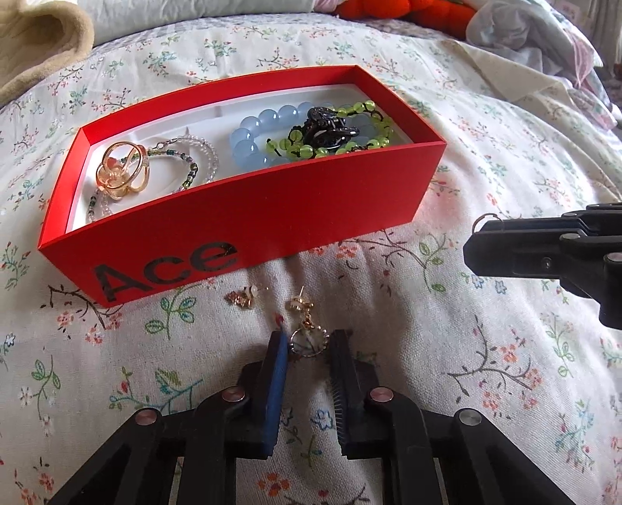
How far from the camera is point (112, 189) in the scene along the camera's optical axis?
108 mm

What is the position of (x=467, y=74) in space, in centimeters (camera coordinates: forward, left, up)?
(36.8, -27.3, 32.9)

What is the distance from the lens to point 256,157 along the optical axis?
0.119 meters

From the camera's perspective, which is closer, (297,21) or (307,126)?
(307,126)

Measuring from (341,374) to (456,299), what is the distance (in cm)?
7.3

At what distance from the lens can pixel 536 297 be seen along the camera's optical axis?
0.135 m

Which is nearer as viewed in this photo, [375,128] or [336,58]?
[375,128]

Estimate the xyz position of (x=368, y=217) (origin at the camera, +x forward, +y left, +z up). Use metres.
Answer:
(0.138, -0.028, 0.021)

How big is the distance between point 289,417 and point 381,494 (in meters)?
0.050

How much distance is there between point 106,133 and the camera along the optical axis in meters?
0.125

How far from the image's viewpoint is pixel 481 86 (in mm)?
364

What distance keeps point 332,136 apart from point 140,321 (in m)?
0.123

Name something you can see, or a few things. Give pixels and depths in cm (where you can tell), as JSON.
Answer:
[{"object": "red box", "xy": [249, 218], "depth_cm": 10.8}, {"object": "small gold stud earring", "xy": [243, 298], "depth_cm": 13.0}, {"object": "lime green bead bracelet", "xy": [311, 145]}, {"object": "gold flower-shaped hair clip", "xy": [123, 170], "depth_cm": 12.1}, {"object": "round pendant", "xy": [306, 330], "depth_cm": 12.3}, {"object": "chunky pale blue bead bracelet", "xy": [252, 133]}]

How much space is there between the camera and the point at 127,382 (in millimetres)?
99

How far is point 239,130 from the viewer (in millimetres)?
128

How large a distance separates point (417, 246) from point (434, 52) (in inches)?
18.11

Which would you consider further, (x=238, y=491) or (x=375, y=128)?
(x=375, y=128)

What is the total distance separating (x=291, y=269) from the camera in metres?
0.139
